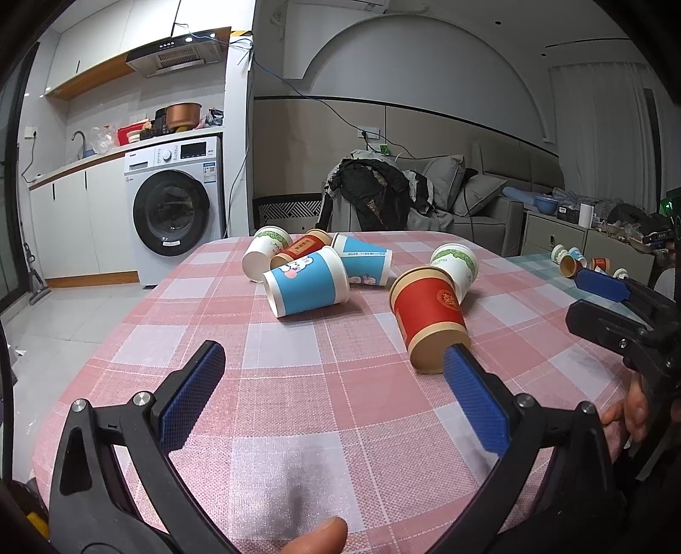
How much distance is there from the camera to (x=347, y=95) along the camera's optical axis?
181.7cm

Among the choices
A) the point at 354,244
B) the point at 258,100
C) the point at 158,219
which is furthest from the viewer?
the point at 258,100

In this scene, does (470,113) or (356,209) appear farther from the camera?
(470,113)

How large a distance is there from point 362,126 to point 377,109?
21.3cm

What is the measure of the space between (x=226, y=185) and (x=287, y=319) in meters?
1.511

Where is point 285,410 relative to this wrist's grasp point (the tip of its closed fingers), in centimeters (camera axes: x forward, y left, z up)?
(5.2, 3.8, -7.7)

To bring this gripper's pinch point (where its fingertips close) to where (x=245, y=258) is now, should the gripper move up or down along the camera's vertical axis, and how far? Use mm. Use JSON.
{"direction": "up", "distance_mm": 53}

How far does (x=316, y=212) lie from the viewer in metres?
2.077

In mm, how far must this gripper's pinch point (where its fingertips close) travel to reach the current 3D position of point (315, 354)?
134

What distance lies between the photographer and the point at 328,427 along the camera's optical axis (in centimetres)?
16.8

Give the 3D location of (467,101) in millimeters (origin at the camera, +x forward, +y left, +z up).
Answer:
(1969, -1335, 1676)

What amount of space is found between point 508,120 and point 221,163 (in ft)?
9.618

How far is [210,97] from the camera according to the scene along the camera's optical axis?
1.611 meters

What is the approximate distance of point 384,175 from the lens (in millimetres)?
1413

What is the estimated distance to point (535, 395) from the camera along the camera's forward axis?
6.49 inches

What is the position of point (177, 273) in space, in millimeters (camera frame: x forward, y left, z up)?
(464, 318, -10)

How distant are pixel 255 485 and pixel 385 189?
4.759 ft

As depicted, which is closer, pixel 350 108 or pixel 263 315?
pixel 263 315

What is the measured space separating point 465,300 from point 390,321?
0.133 metres

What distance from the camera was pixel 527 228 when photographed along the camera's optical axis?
1476 millimetres

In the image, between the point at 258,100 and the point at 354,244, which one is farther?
the point at 258,100

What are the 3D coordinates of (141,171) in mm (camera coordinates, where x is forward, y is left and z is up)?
(1344, 1315, 664)

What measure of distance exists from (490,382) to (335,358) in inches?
7.43

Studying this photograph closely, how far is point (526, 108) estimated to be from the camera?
81.81 inches

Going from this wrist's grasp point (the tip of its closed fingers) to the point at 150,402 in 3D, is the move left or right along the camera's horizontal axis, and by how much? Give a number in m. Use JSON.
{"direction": "left", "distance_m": 0.059}

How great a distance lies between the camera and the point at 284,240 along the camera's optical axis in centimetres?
46.5

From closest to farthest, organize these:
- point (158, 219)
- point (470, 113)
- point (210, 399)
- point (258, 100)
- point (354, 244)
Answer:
1. point (210, 399)
2. point (354, 244)
3. point (158, 219)
4. point (258, 100)
5. point (470, 113)
